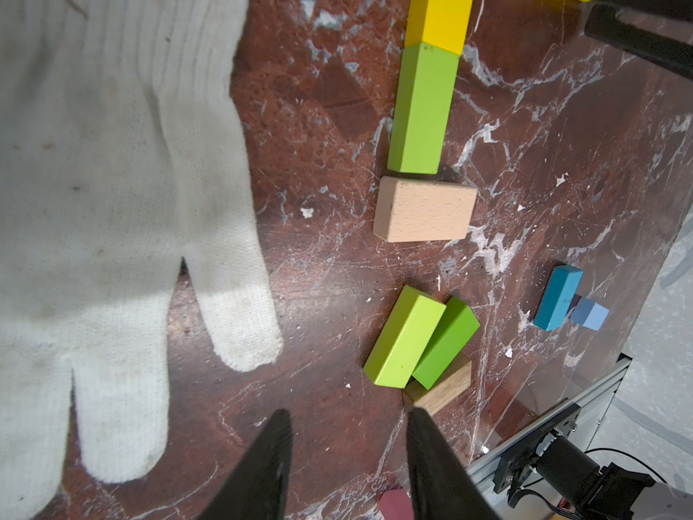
sideways alignment to the blue block at <566, 277>	Right: 0.202 m
finger-to-plain wood block at <425, 210> gap	0.102 m
forward reach from fingertips to the blue block at <566, 277>	0.172 m
